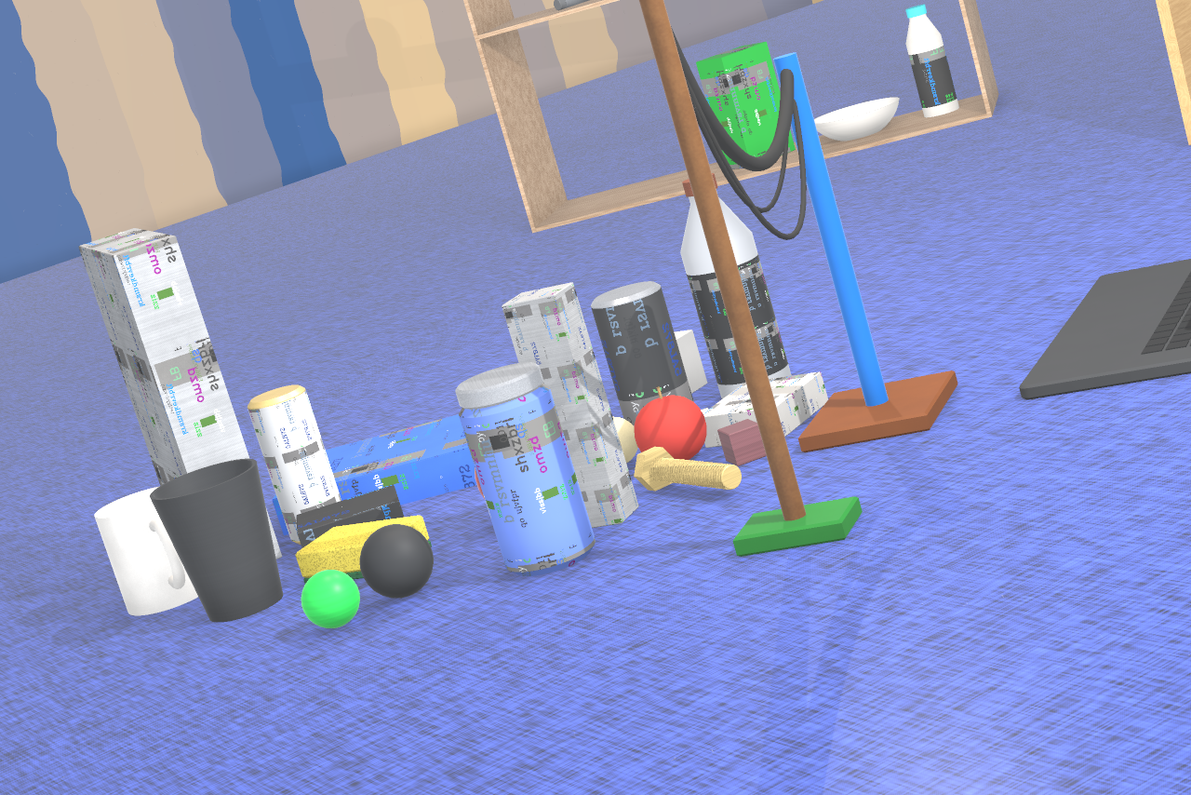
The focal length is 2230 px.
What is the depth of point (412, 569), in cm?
169.6
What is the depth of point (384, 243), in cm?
385.8
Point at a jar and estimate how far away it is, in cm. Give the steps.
Pixel: (525, 469)
Opposite edges: (494, 368), (556, 570)
Apparent size = sqrt((556 - 494)**2 + (570 - 368)**2) = 211 px
True size ~ 15.8 cm
Distance = focal length * true size / apparent size = 2230 * 15.8 / 211 = 167.0 cm
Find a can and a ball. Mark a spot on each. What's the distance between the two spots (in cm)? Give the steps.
Can: pixel (293, 452), depth ~ 194.6 cm
Ball: pixel (396, 560), depth ~ 169.2 cm
Offset across the image ~ 13.5 cm
Depth offset = 194.6 - 169.2 = 25.4 cm
Distance = sqrt(offset across the image**2 + depth offset**2) = sqrt(13.5**2 + 25.4**2) = 28.8 cm
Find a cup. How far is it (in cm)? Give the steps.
Pixel: (222, 537)
Opposite edges: (180, 558), (269, 525)
Apparent size = sqrt((269 - 180)**2 + (558 - 525)**2) = 95 px
True size ~ 7.5 cm
Distance = focal length * true size / apparent size = 2230 * 7.5 / 95 = 176.1 cm
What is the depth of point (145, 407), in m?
2.013
